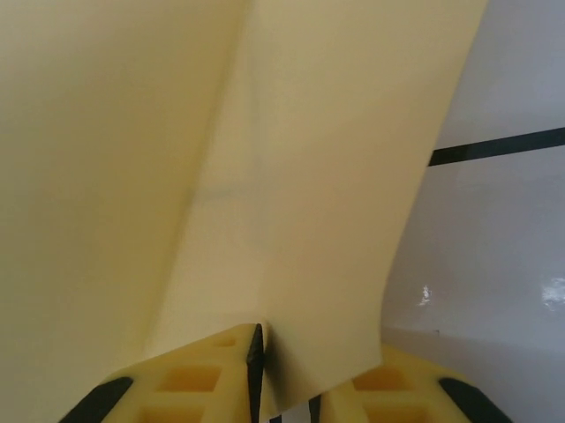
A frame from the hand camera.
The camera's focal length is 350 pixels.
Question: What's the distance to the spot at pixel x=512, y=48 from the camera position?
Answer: About 8.2cm.

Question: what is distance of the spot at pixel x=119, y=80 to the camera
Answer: About 11.2cm.

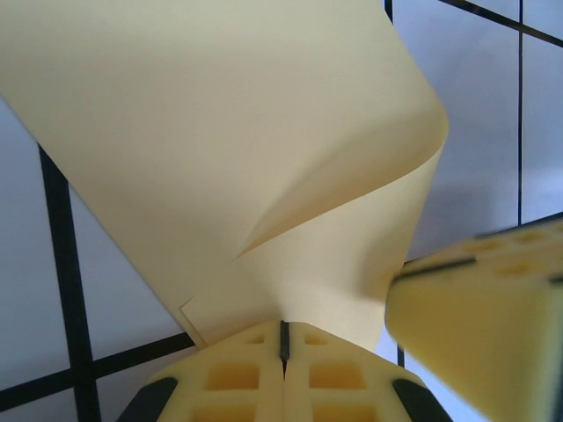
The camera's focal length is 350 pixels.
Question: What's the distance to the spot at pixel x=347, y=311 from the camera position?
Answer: About 11.0cm.

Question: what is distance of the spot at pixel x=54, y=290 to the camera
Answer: About 6.7cm.

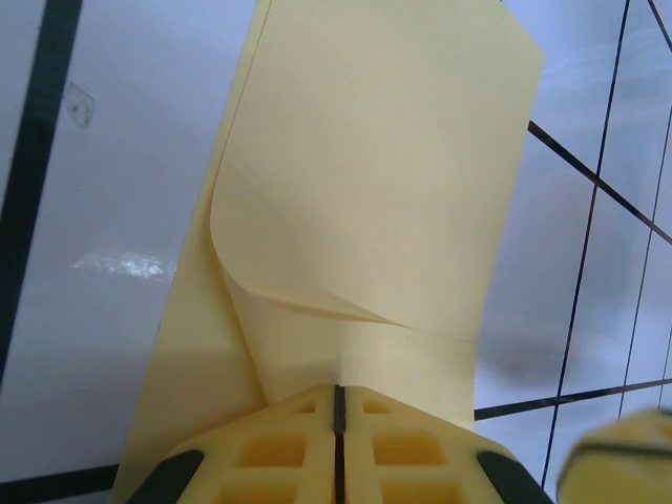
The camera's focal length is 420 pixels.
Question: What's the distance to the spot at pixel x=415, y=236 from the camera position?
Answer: About 10.8cm.

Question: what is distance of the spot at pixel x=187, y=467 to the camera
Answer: About 6.0cm.

